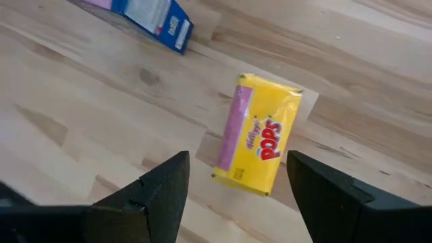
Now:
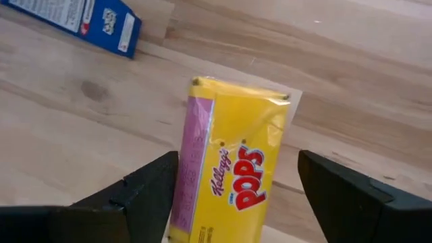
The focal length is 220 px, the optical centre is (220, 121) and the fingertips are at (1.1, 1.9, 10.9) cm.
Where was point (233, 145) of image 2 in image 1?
[262, 118]
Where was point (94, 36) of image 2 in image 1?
[163, 36]
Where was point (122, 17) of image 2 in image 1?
[181, 22]
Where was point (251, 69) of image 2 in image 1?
[278, 71]
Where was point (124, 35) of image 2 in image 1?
[180, 36]
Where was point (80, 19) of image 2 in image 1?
[157, 24]
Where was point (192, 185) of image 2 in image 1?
[233, 142]
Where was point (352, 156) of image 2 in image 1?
[356, 152]
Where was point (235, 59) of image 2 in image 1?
[266, 62]
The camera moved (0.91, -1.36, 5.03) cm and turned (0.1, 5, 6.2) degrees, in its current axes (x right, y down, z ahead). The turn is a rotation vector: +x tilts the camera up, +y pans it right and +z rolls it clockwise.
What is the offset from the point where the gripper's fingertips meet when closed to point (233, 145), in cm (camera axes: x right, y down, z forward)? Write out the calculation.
In image 1: (262, 118)
Lens distortion: small
With the camera's turn undone = (262, 118) rotated by (-0.1, -5, -6.2) degrees = (242, 115)
Parallax in y = 115 - 145 = -30 px
Pixels from centre = 115 - 121 = -6 px
Depth = (focal length * move down - pixels from centre * move ahead) / parallax = (220 * (-1.36) - (-6) * 5.03) / (-30) = (-299.2 - (-30.18)) / (-30) = -269.02 / (-30) = 9.0 cm
Right of the camera = (x - centre x) * depth / focal length = (233 - 220) * 9.0 / 220 = 0.5 cm
Down from the camera = (y - centre y) * depth / focal length = (145 - 121) * 9.0 / 220 = 1.0 cm
From the fingertips = (right, down, depth) - fingertips = (0.5, 1.0, 9.0) - (1.1, 1.9, 10.9) = (-0.6, -0.9, -1.9) cm
If I closed now, would that point be between the fingertips? maybe
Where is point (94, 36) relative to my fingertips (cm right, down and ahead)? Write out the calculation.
In image 1: (163, 36)
Lens distortion: small
With the camera's turn undone = (163, 36) rotated by (-0.1, -5, -6.2) degrees = (133, 42)
Parallax in x = 133 - 94 = 39 px
Pixels from centre = 133 - 220 = -87 px
Depth = (focal length * move right - pixels from centre * move ahead) / parallax = (220 * 0.91 - (-87) * 5.03) / 39 = (200.2 - (-437.61)) / 39 = 637.81 / 39 = 16.4 cm
Right of the camera ~ -9.5 cm
Down from the camera ~ -6.5 cm
From the fingertips = (right, down, depth) - fingertips = (-9.5, -6.5, 16.4) - (1.1, 1.9, 10.9) = (-10.6, -8.4, 5.5) cm
If I closed now, would that point be between the fingertips? no
